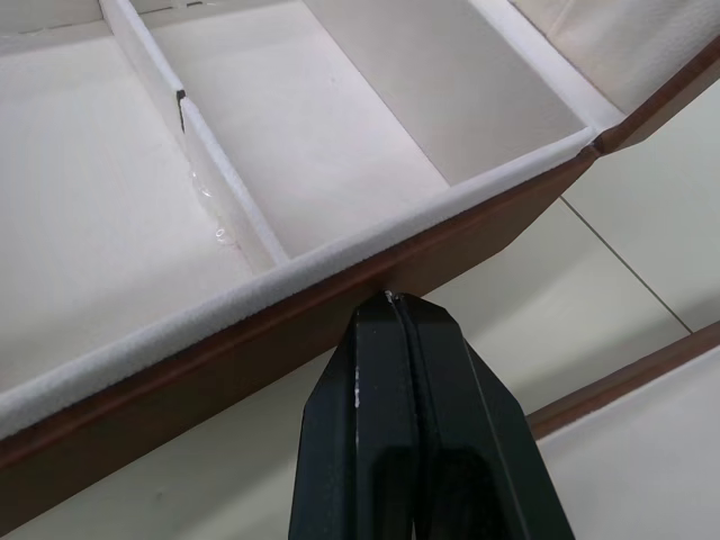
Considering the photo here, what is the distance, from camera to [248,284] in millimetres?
71

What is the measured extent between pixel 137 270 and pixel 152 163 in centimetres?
3.8

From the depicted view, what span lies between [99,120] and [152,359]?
4.51 inches

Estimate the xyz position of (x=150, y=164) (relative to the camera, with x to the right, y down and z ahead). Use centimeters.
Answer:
(-6.9, -3.4, 14.3)

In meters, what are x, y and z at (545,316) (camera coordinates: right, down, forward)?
(0.064, 0.017, 0.152)

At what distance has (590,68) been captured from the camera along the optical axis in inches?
4.68

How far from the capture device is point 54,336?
116 millimetres

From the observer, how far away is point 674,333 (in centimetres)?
16.0

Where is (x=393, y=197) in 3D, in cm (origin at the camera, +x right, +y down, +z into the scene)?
(1.2, -2.5, 15.7)

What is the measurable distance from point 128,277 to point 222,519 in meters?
0.070

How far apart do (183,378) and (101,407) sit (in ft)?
0.041

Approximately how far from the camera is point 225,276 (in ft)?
0.433

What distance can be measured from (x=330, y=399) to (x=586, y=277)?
13.6 cm

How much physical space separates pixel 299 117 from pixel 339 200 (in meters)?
0.039

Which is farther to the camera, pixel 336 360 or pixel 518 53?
pixel 518 53

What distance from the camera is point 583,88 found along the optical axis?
12.0 centimetres

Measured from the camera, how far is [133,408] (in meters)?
0.073

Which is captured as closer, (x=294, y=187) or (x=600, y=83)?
(x=600, y=83)

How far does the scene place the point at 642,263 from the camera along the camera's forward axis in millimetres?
175

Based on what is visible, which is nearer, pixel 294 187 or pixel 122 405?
pixel 122 405

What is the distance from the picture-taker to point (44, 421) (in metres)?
0.065

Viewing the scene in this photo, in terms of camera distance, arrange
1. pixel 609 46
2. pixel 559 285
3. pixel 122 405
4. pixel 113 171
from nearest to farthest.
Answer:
pixel 122 405
pixel 609 46
pixel 113 171
pixel 559 285

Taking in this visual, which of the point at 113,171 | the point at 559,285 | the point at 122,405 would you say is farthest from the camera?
the point at 559,285
